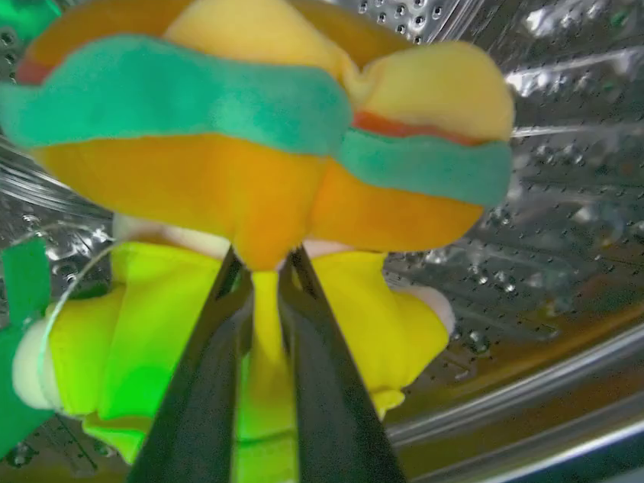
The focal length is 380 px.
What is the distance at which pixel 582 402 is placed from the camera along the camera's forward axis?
0.136 meters

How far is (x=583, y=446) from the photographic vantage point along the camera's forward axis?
0.410 feet

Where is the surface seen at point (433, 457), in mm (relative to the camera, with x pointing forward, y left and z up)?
(147, -40, -80)

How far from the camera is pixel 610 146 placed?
29.2cm

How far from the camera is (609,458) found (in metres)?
0.121

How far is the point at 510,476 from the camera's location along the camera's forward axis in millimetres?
130

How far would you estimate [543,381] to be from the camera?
0.148 meters

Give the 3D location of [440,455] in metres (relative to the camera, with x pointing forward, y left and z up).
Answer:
(0.146, -0.043, -0.079)

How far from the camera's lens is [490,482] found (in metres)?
0.132

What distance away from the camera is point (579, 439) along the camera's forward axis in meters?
0.127

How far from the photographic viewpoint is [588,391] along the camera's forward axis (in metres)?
0.138
